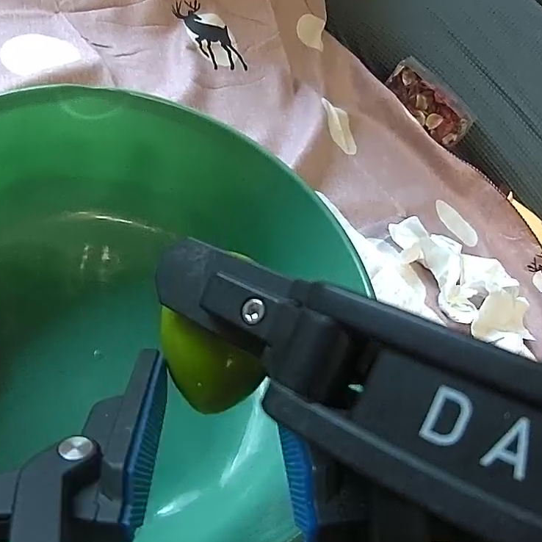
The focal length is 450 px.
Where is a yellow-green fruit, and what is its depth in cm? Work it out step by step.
Pixel: (214, 372)
Edge pixels: (161, 346), (246, 395)
Span in pixels = √((246 − 161)² + (395 − 346)²) = 98 px
Real span ≈ 2.5 cm
Distance from the camera = focal length × real span / span in pixels = 450 × 2.5 / 98 = 11.5 cm
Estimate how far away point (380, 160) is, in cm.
47.9
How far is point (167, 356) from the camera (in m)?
0.114
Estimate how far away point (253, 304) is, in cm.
8.6
